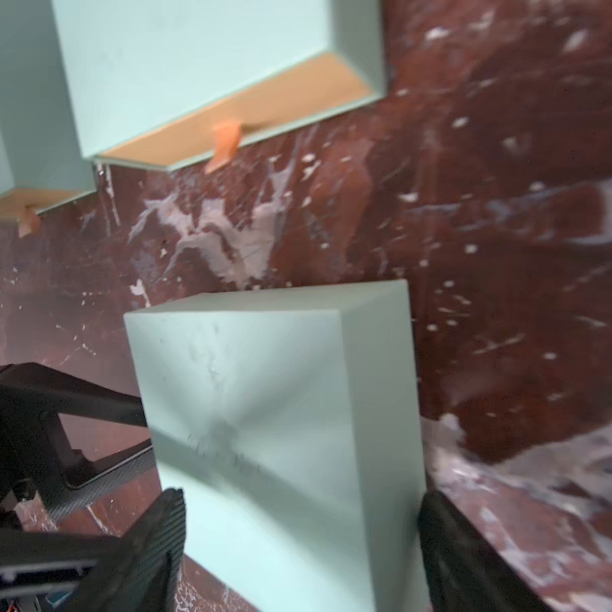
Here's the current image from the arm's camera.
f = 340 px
left/right + up/down from the gripper axis to the box @ [276, 377]
6 millimetres to the left / 37 millimetres up
Depth of the box @ [276, 377] from the viewer?
about 83 millimetres
